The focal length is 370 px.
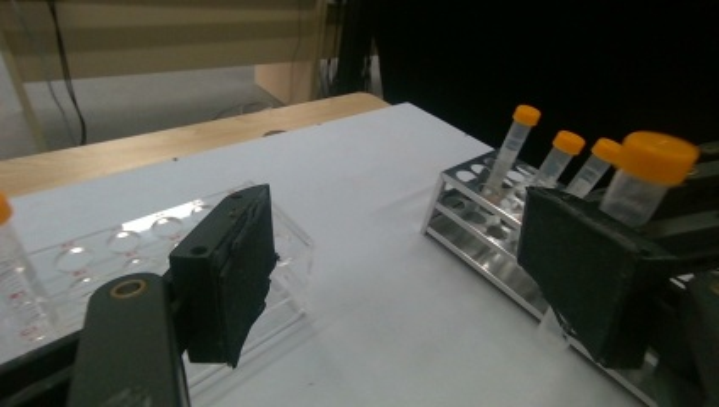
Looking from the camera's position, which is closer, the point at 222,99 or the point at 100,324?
the point at 100,324

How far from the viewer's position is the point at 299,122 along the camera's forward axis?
557 millimetres

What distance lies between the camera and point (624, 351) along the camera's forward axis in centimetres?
7.1

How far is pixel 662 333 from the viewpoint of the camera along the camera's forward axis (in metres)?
0.066

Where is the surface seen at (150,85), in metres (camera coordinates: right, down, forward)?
(-1.194, -0.675, 2.090)

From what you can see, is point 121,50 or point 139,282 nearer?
point 139,282

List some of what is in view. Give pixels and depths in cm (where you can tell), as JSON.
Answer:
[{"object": "metal rack", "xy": [473, 221], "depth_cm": 32.7}, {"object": "clear plastic rack", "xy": [128, 255]}]

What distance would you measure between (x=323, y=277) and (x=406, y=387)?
10.6 cm

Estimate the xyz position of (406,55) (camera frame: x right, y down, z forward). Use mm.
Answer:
(182, -574, 1419)

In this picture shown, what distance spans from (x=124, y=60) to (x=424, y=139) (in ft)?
4.224

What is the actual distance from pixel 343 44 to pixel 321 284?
1.408m

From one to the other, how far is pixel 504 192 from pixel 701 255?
0.192 meters

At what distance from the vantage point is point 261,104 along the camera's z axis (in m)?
2.131

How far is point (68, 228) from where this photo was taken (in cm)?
29.8

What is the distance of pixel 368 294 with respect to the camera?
298mm

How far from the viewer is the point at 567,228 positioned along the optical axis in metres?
0.083

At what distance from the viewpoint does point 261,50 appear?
64.09 inches

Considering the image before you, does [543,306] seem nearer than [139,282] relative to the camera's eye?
No
